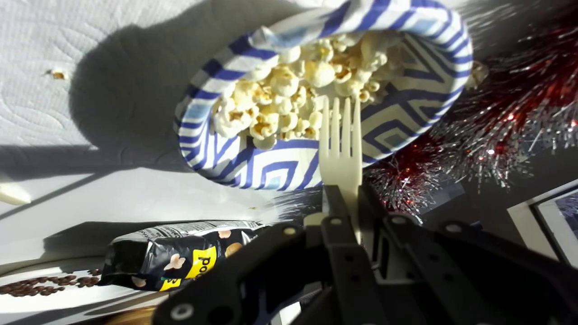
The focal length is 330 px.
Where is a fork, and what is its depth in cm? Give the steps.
Pixel: (340, 161)
Edge pixels: (320, 170), (361, 170)
Apparent size = 361 − 320 = 41 px
Physical size ≈ 2.1 cm
Depth = focal length × physical size / apparent size = 330 × 2.1 / 41 = 16.9 cm
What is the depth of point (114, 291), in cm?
50.3
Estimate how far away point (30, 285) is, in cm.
40.0
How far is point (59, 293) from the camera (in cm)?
45.9
